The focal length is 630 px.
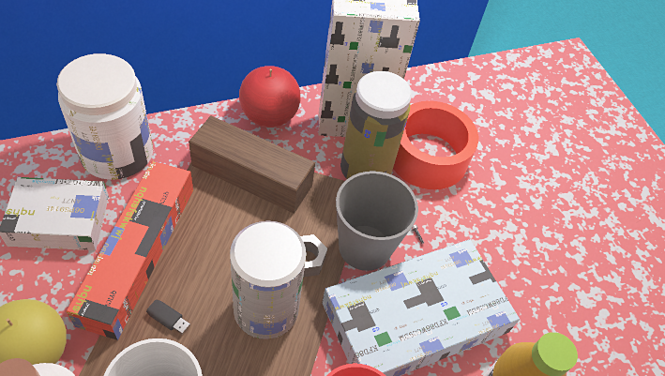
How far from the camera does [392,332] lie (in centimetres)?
60.5

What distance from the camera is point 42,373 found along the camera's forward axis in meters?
0.431

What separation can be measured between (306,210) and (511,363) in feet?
0.986

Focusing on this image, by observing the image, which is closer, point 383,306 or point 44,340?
point 44,340

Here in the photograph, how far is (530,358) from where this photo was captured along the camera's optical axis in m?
0.486

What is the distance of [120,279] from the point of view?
23.83 inches

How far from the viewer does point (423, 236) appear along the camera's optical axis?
0.718 m

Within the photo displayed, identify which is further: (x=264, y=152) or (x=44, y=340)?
(x=264, y=152)

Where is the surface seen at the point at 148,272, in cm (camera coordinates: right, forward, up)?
(-18.8, 64.3, -8.7)

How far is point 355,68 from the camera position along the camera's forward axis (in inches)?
27.55

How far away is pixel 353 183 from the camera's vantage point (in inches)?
25.64

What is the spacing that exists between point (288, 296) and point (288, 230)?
0.195ft

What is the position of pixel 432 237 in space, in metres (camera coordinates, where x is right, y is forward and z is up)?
(0.114, 0.719, -0.057)

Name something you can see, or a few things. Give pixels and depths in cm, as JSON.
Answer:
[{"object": "block", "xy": [251, 163], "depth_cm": 69.3}, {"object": "jar", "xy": [105, 115], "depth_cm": 63.6}, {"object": "box", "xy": [131, 251], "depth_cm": 62.4}]

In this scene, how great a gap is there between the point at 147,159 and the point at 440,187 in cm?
34.5

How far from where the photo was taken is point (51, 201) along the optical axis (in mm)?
661

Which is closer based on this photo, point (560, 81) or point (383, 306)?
point (383, 306)

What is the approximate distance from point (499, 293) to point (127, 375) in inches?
14.40
